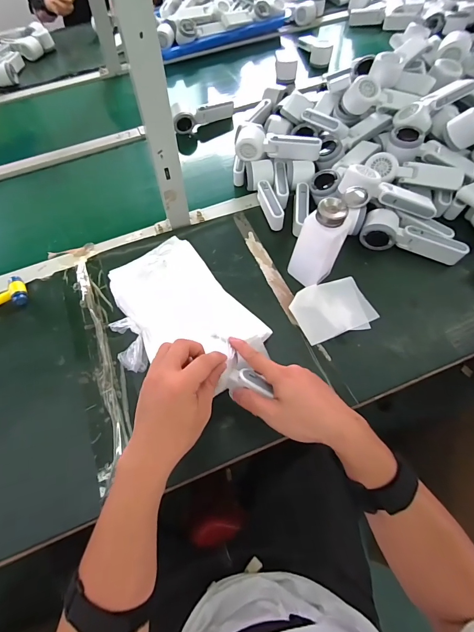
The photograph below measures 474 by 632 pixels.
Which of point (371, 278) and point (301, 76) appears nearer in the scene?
point (371, 278)

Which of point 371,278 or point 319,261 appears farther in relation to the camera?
point 371,278

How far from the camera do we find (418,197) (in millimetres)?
584

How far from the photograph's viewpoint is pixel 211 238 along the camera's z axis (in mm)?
617

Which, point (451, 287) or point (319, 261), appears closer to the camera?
point (319, 261)

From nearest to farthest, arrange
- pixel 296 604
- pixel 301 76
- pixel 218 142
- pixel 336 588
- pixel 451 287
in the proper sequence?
1. pixel 296 604
2. pixel 336 588
3. pixel 451 287
4. pixel 218 142
5. pixel 301 76

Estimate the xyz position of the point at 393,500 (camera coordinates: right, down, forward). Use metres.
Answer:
(0.147, 0.173, 0.355)

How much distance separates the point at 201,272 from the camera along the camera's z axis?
1.768ft

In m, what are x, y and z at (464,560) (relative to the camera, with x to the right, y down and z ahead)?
(0.205, 0.219, 0.351)

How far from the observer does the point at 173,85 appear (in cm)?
101.5

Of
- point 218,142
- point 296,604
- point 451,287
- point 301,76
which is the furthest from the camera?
point 301,76

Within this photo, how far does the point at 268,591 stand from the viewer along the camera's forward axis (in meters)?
0.488

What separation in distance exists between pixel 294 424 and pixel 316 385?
49 mm

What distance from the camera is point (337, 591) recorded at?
0.540 metres

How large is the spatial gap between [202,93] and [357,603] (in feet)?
4.367

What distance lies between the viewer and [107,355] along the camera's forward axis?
519mm

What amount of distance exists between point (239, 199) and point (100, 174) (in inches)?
15.25

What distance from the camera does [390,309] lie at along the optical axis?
0.564 metres

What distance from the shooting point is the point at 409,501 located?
0.355m

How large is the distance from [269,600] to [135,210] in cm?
69.1

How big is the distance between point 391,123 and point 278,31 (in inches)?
27.69

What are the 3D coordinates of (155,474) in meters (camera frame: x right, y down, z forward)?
(-0.078, 0.143, 0.318)

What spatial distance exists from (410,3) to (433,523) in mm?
1409
